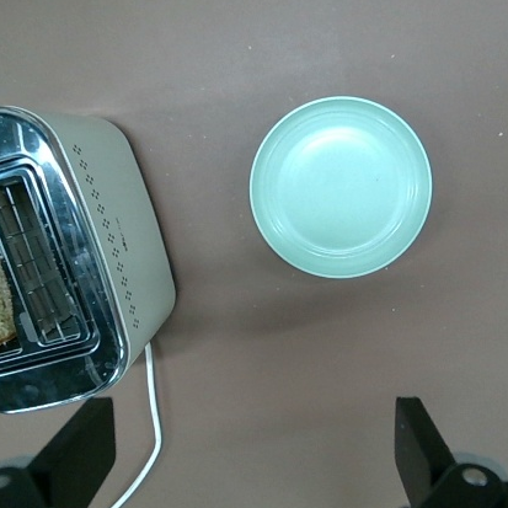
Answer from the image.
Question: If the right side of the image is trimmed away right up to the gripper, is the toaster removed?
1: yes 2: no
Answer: 2: no

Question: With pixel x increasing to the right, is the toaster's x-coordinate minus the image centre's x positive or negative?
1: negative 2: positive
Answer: 1: negative

